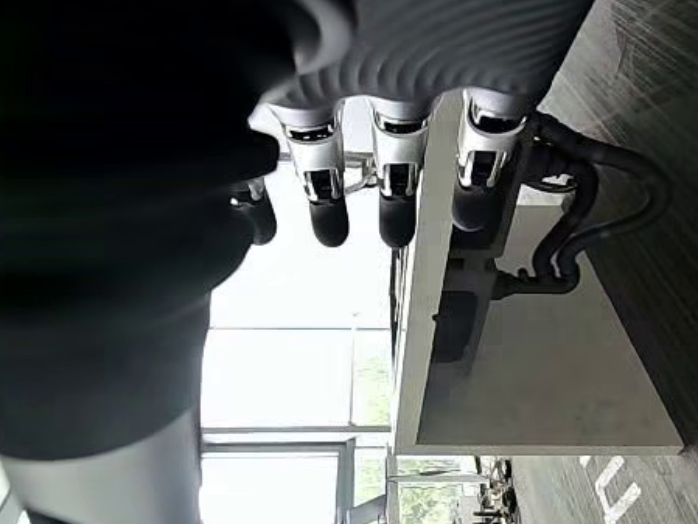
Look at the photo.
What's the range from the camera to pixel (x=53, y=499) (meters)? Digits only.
0.099
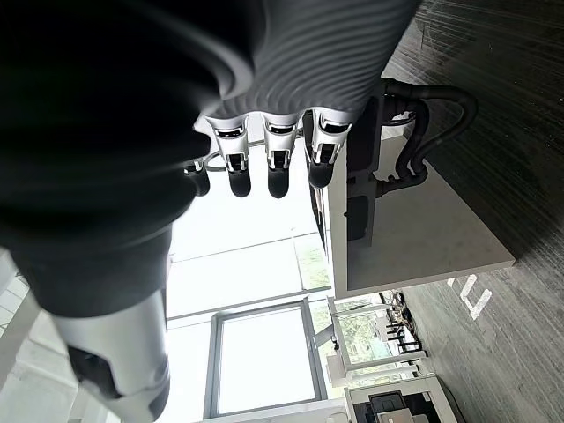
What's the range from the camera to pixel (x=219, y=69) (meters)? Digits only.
0.134
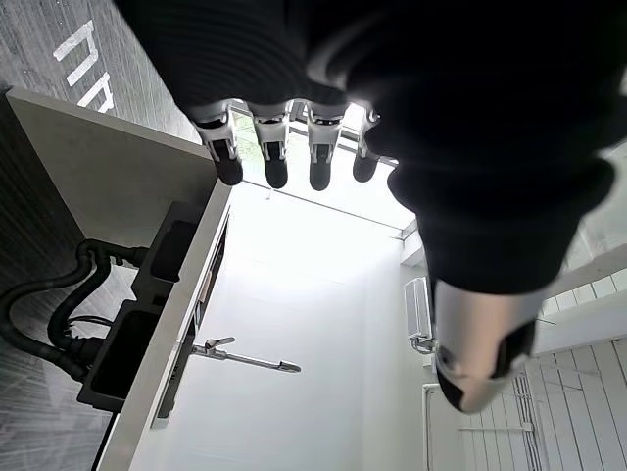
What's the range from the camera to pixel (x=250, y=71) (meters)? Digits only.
0.105
